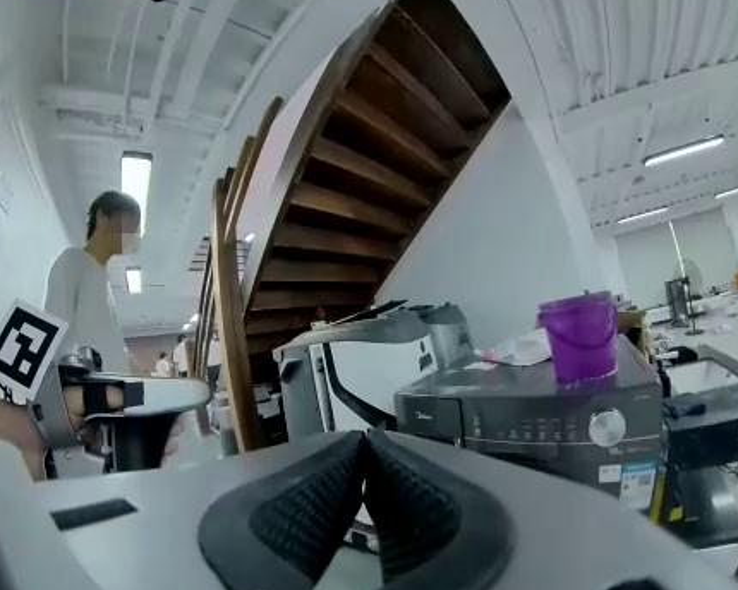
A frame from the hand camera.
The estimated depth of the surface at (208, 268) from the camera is 2.064 m.
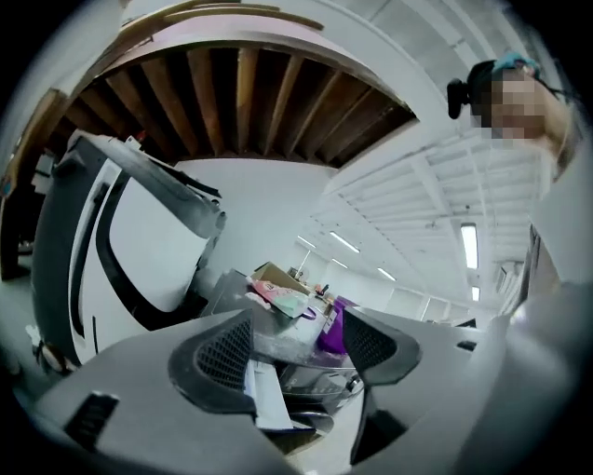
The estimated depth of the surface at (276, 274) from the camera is 1.147 m.
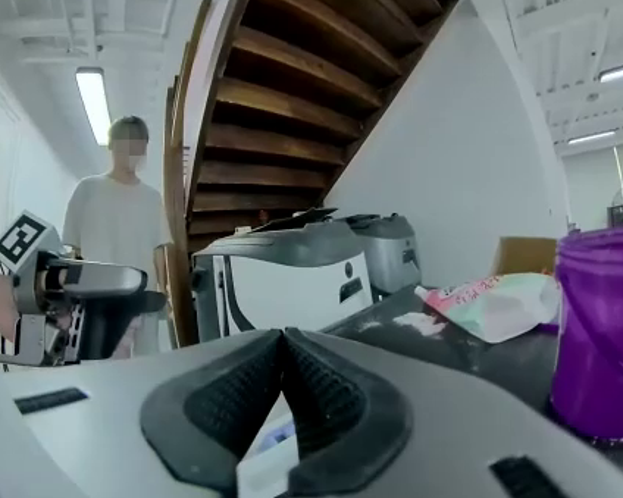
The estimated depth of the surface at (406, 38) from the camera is 1.024 m.
